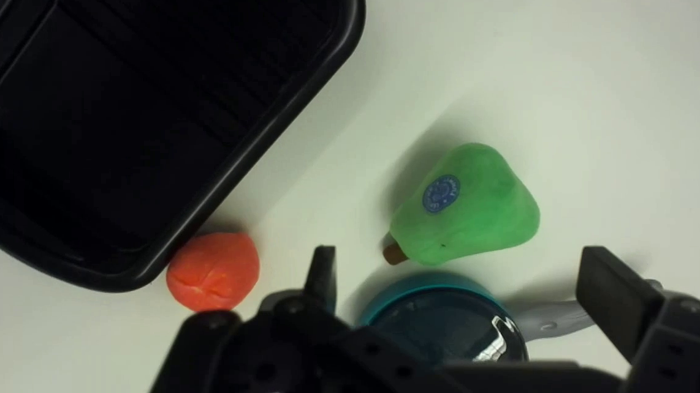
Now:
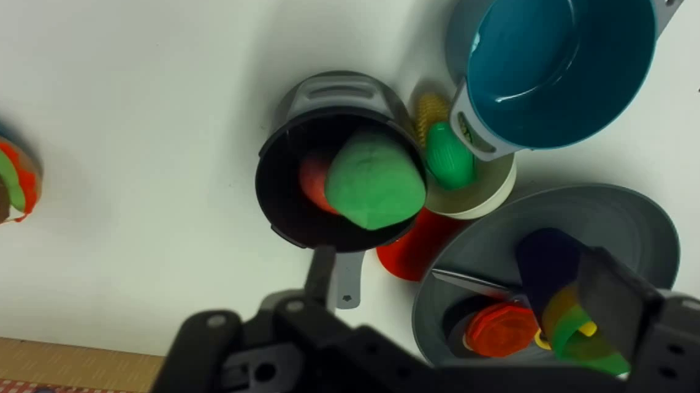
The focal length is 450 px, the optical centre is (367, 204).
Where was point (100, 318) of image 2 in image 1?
out of view
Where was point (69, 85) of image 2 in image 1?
out of view
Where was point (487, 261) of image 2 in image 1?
out of view
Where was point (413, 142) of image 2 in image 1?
out of view
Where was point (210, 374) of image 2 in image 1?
on the gripper
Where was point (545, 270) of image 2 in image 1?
out of view
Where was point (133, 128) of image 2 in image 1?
out of view
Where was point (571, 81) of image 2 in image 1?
out of view
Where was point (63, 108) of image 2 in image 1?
out of view
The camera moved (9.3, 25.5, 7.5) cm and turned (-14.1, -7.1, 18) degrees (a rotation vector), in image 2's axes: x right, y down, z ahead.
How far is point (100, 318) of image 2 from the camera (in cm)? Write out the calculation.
In image 1: out of view, so can't triangulate
Estimated depth ≈ 44.8 cm
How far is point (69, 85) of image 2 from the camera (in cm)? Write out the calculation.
In image 1: out of view, so can't triangulate
Estimated depth ≈ 33.6 cm
